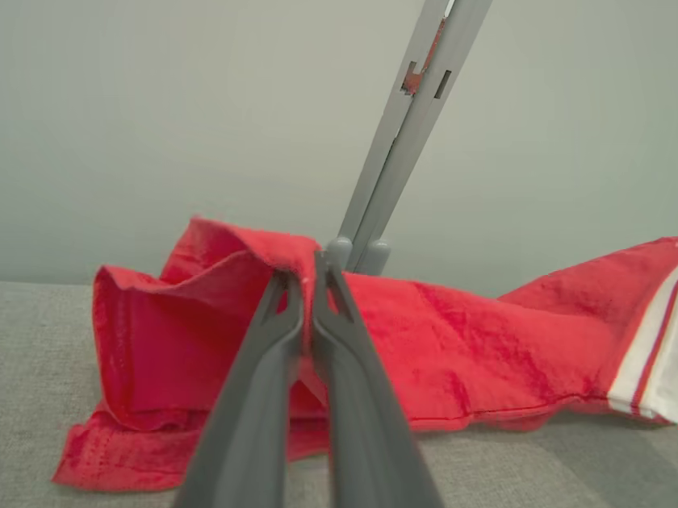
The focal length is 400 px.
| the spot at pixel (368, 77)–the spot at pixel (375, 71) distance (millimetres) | 10 |
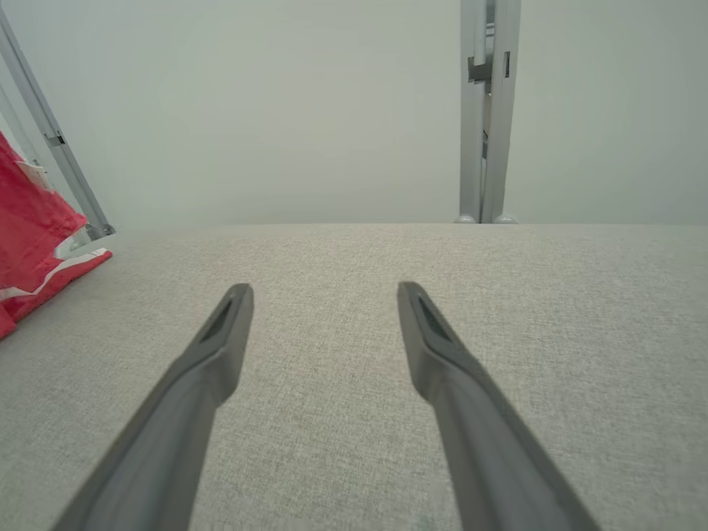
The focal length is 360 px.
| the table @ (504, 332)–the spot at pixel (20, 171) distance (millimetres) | 415 |
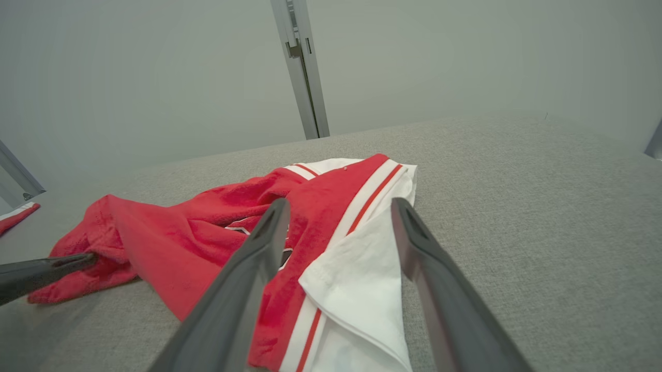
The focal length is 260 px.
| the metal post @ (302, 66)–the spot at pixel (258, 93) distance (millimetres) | 140 |
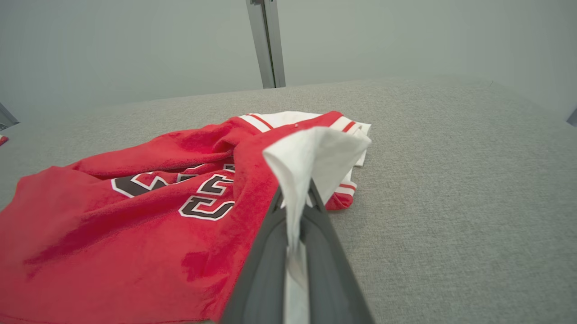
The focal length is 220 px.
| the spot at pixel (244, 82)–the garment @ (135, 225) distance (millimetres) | 591 |
